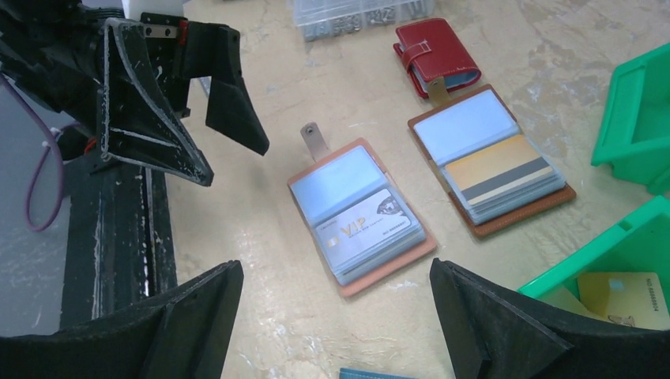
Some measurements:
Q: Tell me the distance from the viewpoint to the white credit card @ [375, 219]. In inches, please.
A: 13.5
